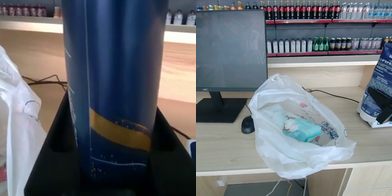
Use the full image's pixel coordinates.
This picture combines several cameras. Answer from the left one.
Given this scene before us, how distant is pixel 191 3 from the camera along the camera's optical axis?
1.796 meters

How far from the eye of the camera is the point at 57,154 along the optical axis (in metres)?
0.078

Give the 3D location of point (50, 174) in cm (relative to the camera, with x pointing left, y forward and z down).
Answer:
(1.5, 7.1, 2.5)

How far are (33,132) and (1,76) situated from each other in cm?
12.1

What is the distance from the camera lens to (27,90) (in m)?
0.297

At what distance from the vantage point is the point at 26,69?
0.623 metres

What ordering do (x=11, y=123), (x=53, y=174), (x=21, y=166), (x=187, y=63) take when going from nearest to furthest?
(x=53, y=174) → (x=21, y=166) → (x=11, y=123) → (x=187, y=63)

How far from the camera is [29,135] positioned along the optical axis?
0.244 meters

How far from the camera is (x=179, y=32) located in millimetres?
398

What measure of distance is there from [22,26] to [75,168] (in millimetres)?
476

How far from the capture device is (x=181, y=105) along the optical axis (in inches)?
20.56

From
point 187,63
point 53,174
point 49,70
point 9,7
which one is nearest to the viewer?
point 53,174

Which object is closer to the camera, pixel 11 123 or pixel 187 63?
pixel 11 123

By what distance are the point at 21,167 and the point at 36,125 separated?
0.059 m

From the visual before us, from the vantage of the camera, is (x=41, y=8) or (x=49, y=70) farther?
(x=41, y=8)

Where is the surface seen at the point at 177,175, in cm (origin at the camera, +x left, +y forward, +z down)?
(-2.5, 7.1, 2.5)

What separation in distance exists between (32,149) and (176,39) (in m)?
0.313

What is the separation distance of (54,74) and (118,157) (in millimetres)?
556

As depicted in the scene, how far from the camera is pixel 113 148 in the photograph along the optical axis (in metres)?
0.068

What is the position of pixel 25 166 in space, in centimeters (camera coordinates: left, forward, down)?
(7.1, 21.4, 6.8)

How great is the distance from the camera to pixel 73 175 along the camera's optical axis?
71 millimetres

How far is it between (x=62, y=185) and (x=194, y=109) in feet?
1.630

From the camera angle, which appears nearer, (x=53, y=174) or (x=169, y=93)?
(x=53, y=174)
